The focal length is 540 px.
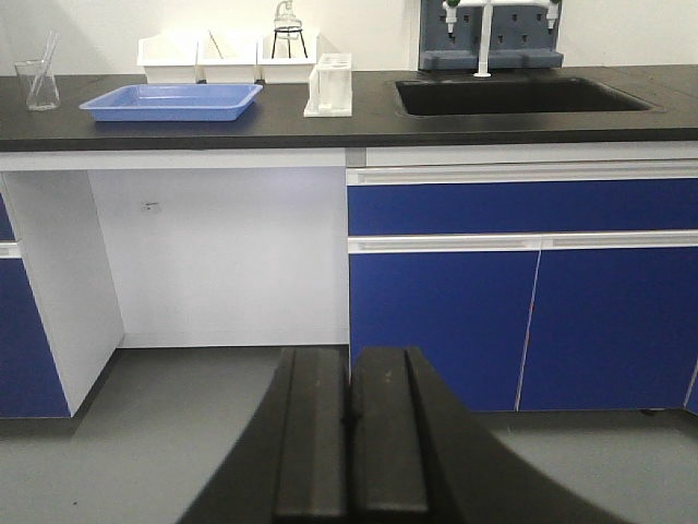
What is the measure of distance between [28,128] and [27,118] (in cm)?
9.7

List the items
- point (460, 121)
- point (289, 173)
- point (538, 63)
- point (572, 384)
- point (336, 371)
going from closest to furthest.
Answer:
point (336, 371)
point (460, 121)
point (572, 384)
point (289, 173)
point (538, 63)

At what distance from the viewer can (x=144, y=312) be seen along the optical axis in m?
1.591

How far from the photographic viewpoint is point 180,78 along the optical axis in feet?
4.763

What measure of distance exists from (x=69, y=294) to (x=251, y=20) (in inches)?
35.86

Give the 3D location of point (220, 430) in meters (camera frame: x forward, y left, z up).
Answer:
(1.352, 0.320, -0.462)

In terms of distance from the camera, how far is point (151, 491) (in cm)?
119.1

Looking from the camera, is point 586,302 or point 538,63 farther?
point 538,63

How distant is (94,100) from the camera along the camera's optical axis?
1.117 metres

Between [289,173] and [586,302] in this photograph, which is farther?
[289,173]

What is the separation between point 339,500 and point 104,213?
152.8 centimetres

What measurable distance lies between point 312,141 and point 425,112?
597 millimetres

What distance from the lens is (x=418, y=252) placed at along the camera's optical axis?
110.2 cm

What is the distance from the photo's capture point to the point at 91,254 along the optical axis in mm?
1410

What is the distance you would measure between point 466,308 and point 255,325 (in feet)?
2.304

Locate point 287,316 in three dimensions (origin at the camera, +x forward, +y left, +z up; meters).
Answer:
(1.593, 0.183, -0.210)

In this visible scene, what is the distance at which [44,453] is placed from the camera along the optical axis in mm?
1297

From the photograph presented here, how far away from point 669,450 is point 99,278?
147.0 cm

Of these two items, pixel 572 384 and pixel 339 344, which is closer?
pixel 572 384

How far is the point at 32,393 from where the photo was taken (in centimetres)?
127.0

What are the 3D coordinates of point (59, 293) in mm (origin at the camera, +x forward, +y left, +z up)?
(1260, 670, -111)

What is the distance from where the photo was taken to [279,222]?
1463 millimetres

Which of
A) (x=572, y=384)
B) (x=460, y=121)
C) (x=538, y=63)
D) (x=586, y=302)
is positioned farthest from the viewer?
(x=538, y=63)
